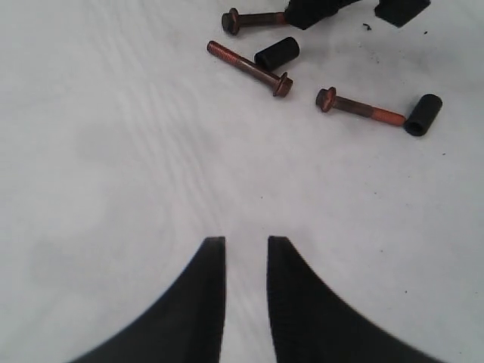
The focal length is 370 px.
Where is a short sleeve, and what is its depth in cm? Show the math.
Pixel: (276, 54)
Edges: (258, 65), (298, 44)
Span in pixels = sqrt((298 - 258)^2 + (65 - 44)^2) = 45 px
Actual span ≈ 3.7 cm
Depth = focal length * actual span / span in pixels = 370 * 3.7 / 45 = 30.4 cm
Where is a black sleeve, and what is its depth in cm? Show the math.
Pixel: (423, 113)
Edges: (411, 135), (435, 95)
Span in pixels = sqrt((435 - 411)^2 + (135 - 95)^2) = 47 px
Actual span ≈ 3.8 cm
Depth = focal length * actual span / span in pixels = 370 * 3.8 / 47 = 29.9 cm
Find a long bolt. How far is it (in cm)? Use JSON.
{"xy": [250, 68], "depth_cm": 28.6}
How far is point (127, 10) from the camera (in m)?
0.293
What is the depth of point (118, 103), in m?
0.263
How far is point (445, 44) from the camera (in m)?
0.347
